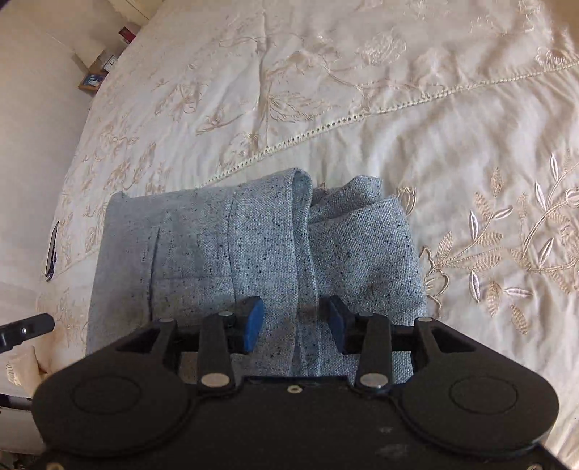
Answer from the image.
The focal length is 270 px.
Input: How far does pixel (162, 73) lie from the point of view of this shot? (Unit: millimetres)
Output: That's 430 mm.
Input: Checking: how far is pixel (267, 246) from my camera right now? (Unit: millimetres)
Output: Somewhere near 141 mm.
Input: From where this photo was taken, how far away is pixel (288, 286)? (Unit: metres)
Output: Looks like 0.135 m.
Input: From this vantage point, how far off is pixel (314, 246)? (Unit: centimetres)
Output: I'd estimate 14.1 cm.
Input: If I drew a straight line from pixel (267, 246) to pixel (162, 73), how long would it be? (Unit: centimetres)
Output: About 52.1 cm, straight-line.
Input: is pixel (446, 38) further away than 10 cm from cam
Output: yes
